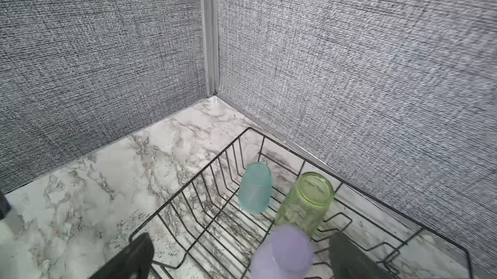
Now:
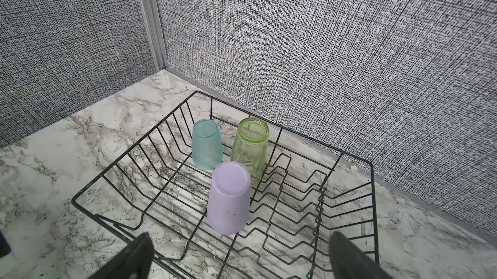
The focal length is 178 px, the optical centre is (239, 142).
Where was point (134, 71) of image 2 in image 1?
[188, 96]
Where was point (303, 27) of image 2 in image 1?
[376, 72]
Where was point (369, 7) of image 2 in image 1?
[477, 59]
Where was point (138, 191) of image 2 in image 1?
[182, 224]
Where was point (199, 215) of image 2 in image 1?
[242, 267]
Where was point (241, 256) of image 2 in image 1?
out of view
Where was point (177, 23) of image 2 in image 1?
[234, 55]
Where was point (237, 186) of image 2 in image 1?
[298, 263]
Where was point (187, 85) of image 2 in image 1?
[236, 113]
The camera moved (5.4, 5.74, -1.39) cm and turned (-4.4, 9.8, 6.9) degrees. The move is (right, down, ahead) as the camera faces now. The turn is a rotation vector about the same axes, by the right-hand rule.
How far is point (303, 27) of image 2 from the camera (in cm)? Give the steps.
Same point in image 1: (376, 72)
Lens distortion: small, but non-square pixels can throw off triangulation
Depth by eye ≈ 43.2 cm
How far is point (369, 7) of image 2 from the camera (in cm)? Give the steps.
Same point in image 1: (477, 59)
Lens distortion: small, but non-square pixels can throw off triangulation
Depth by eye ≈ 35.0 cm
